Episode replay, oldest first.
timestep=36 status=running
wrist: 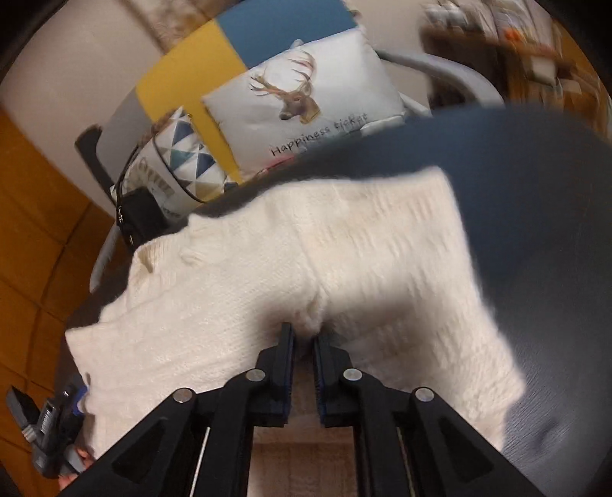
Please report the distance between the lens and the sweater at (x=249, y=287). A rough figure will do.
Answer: 16 cm.
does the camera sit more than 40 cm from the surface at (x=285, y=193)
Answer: No.
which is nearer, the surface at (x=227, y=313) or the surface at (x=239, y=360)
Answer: The surface at (x=239, y=360).
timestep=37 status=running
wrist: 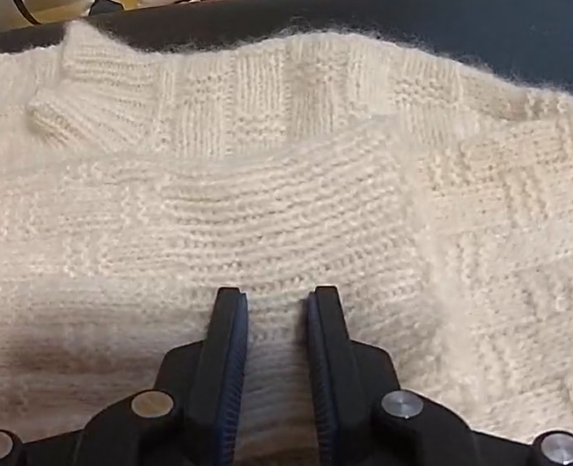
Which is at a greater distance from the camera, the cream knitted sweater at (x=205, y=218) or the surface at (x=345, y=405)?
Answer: The cream knitted sweater at (x=205, y=218).
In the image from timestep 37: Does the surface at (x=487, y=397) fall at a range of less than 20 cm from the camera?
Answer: Yes.
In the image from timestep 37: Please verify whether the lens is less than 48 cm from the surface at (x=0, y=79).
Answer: Yes.
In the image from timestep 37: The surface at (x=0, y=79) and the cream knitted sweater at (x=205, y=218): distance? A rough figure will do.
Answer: 15 cm.
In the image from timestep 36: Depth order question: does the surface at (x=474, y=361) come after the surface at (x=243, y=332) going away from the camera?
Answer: No.
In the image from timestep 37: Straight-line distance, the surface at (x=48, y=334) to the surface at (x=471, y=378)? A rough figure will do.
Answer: 10 cm.
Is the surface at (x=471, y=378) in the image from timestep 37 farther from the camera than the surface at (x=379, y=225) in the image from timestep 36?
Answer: No.
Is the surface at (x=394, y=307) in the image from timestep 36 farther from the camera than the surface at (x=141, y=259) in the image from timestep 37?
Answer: No.
